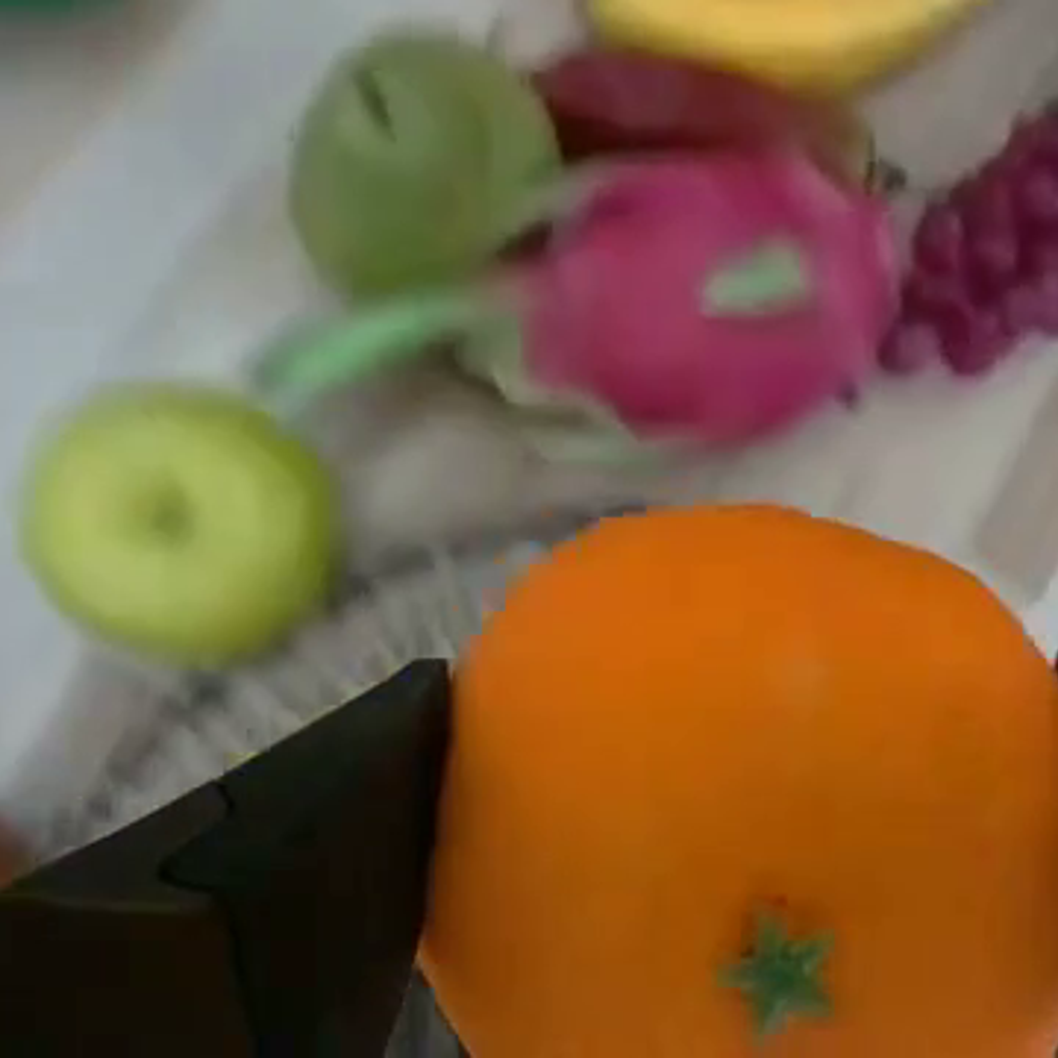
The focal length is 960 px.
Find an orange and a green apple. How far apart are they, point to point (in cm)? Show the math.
Orange: pixel (768, 868), depth ≈ 8.1 cm
Green apple: pixel (180, 539), depth ≈ 22.8 cm
Difference across the image ≈ 12.7 cm
Depth difference = 22.8 - 8.1 = 14.7 cm
Distance = √(difference across the image² + depth difference²) = √(12.7² + 14.7²) = 19.4 cm
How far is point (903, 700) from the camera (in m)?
0.085
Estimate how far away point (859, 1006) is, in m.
0.082
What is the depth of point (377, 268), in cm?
25.4
